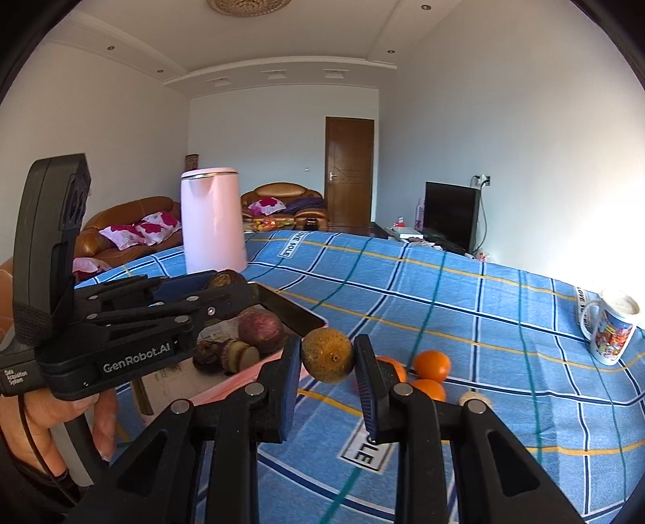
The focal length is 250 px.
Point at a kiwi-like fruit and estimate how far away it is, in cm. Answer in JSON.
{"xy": [327, 355], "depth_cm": 10.5}
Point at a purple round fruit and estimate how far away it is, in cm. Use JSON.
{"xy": [260, 329], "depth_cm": 24.3}
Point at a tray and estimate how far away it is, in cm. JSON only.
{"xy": [298, 319], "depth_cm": 28.6}
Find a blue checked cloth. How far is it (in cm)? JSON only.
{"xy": [464, 323], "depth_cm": 31.9}
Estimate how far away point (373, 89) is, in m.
3.491
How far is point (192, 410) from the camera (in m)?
0.063
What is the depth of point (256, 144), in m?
3.757
